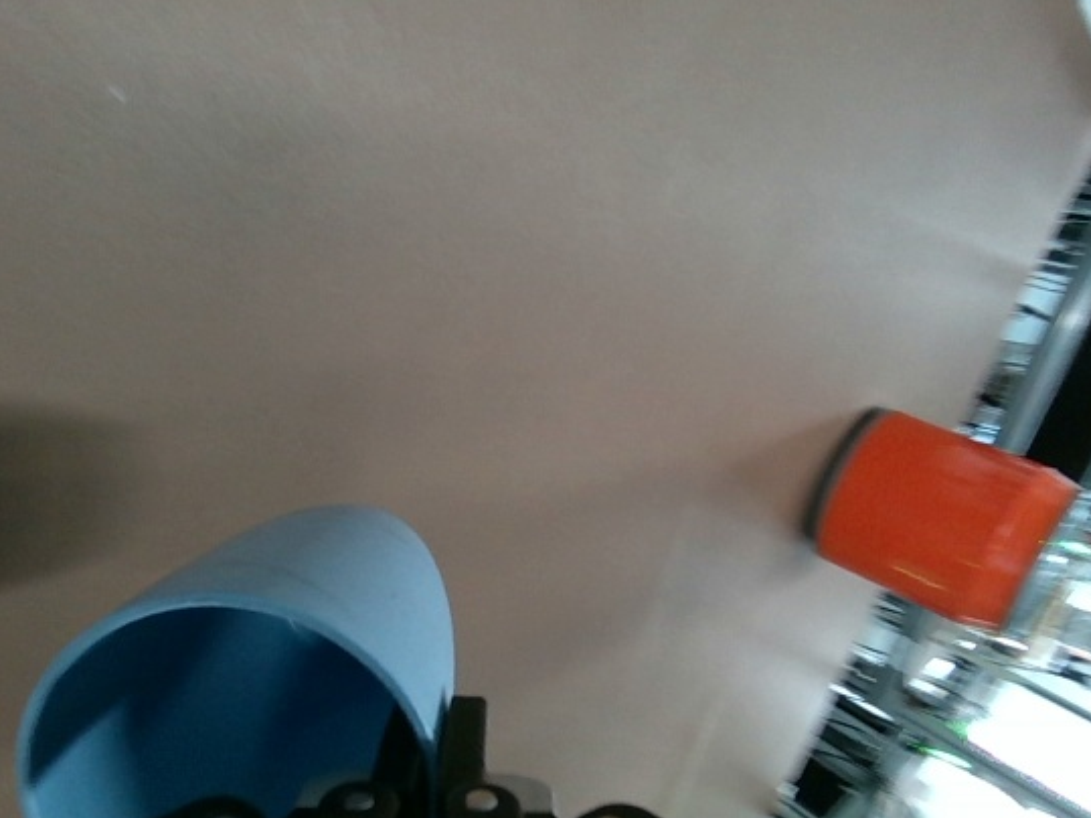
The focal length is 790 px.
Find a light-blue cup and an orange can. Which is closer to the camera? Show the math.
Light-blue cup: at (249, 681), depth ≈ 22.3 cm
Orange can: at (930, 513), depth ≈ 74.0 cm
Depths: 22.3 < 74.0
Closer to the camera: light-blue cup
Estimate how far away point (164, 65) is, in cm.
23.9
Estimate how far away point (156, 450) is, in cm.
28.9
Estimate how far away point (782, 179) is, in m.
0.515
